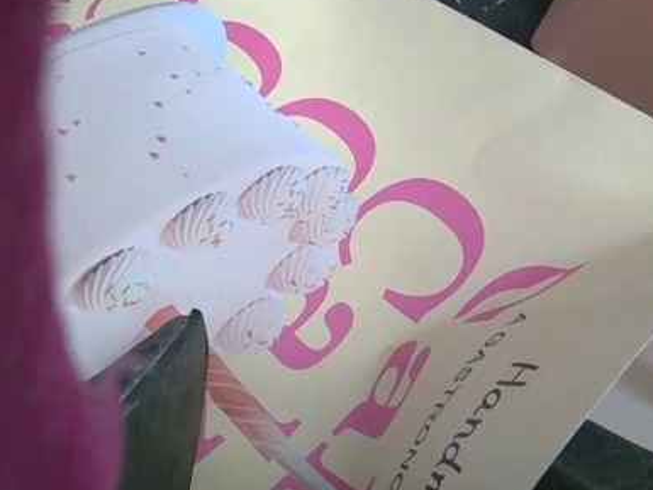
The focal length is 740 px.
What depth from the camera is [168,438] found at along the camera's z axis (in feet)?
0.40

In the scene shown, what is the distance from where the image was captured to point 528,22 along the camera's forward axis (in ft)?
1.29

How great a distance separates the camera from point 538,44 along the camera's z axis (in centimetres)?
38.6

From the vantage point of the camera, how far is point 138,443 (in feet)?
0.35

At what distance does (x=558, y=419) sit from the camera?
0.294ft

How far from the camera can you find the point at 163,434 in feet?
0.39

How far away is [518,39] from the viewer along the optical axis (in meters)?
0.39

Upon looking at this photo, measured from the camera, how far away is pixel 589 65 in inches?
14.79
